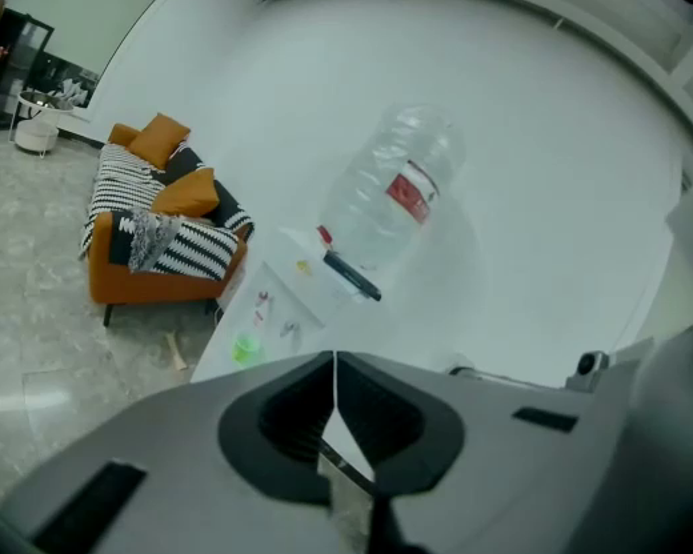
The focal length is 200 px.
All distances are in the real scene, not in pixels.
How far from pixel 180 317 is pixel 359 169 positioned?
1.156 m

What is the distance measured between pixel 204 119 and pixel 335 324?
80.11 inches

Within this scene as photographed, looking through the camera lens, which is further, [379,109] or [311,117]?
[311,117]

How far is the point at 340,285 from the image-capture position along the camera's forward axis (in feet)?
1.466

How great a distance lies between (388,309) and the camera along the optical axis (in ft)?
2.381

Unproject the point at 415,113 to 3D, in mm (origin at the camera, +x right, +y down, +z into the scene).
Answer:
(175, -397, 391)

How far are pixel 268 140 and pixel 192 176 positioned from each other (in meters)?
0.487

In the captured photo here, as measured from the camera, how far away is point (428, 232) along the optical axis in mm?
671

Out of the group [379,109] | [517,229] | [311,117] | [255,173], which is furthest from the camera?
[255,173]

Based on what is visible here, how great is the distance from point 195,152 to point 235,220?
3.413 ft

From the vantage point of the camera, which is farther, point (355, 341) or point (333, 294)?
point (355, 341)

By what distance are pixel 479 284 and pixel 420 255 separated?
22.5 centimetres

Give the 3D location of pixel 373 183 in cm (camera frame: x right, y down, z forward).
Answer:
(6.6, -22.0, 44.0)

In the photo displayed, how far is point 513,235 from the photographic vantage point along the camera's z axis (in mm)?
570

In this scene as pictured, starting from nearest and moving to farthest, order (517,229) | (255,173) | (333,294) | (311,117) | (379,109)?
(333,294) < (517,229) < (379,109) < (311,117) < (255,173)

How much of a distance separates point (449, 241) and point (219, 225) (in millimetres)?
1052

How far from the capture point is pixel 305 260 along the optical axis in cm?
47.1

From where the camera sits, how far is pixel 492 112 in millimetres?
551

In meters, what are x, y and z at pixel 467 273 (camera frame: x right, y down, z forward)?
(0.409, -0.005, 0.631)

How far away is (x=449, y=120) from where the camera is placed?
37.6cm

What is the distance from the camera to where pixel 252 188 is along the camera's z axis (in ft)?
3.187

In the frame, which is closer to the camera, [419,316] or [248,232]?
[419,316]

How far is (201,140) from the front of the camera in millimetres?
1197
